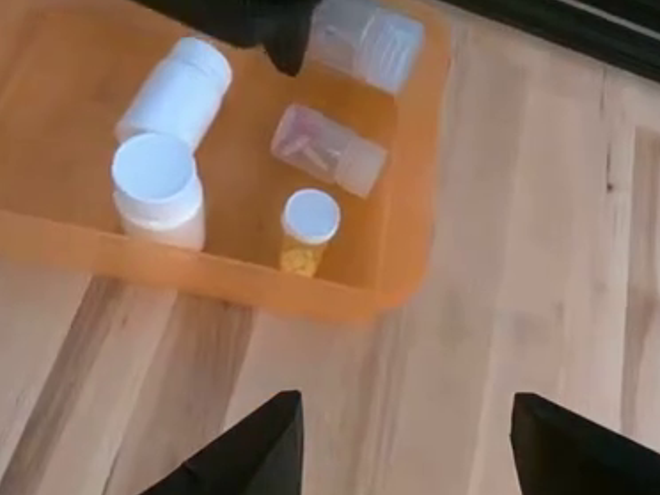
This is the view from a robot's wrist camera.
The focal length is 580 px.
<question>From the camera, which is not to the right of the other, the cap at column 309, row 219 or the white bottle at column 176, row 107?</question>
<answer>The white bottle</answer>
<question>If the image were mirrored left-to-right, which side would the white bottle at column 176, row 107 be on relative to the cap at column 309, row 219, right or left?</question>
<answer>Right</answer>
<question>Scanning this photo from top to bottom, which of the white bottle at column 176, row 107 or the cap at column 309, row 219 do you reach last?</question>
<answer>The cap</answer>
